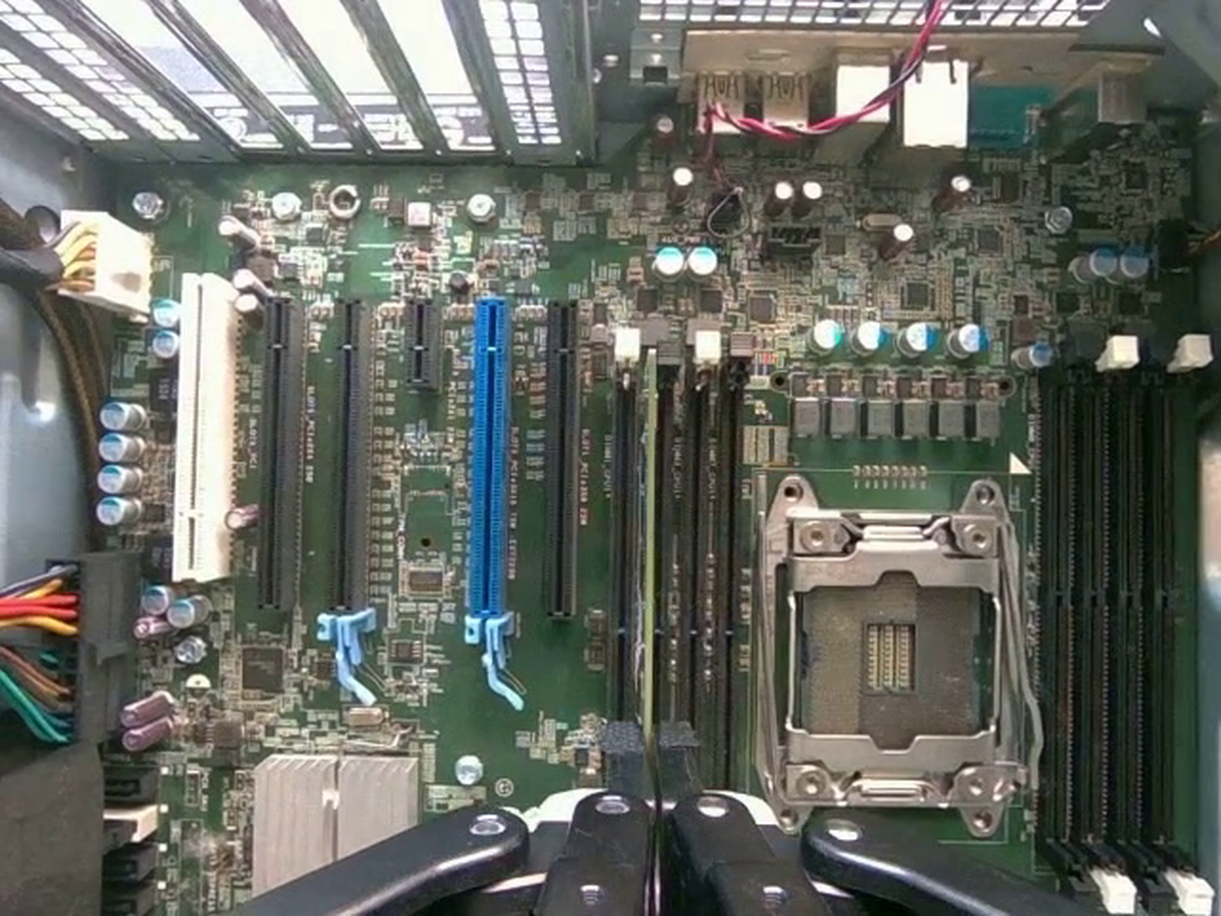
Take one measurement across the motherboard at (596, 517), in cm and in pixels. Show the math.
Real size ≈ 31.9 cm
Edges: (110, 539), (1193, 491)
Size in pixels = √((1193 - 110)² + (539 - 491)²) = 1084 px
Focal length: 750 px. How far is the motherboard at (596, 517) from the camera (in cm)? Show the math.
Distance = focal length · real size / size in pixels = 750 · 31.9 / 1084 = 22.1 cm
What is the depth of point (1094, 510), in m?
0.216
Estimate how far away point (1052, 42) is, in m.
0.190
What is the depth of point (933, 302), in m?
0.221
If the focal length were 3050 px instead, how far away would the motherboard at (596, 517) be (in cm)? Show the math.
Distance = focal length · real size / size in pixels = 3050 · 31.9 / 1084 = 89.8 cm
